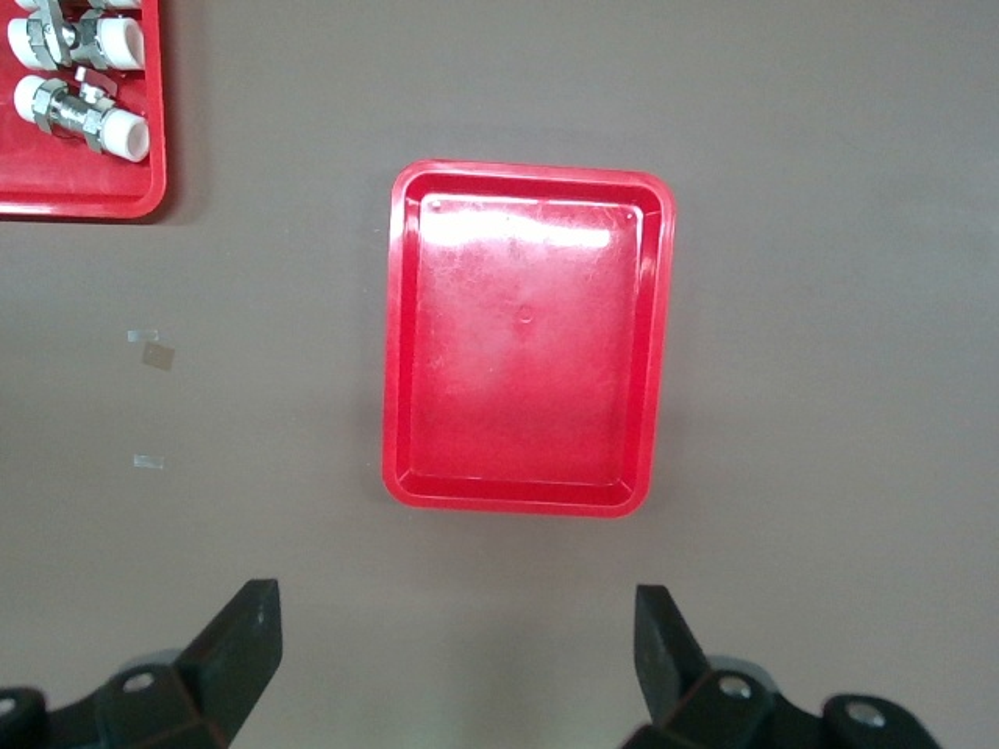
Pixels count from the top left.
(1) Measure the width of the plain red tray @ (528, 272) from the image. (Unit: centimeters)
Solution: 26.1cm.
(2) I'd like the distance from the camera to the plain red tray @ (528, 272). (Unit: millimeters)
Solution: 595mm.
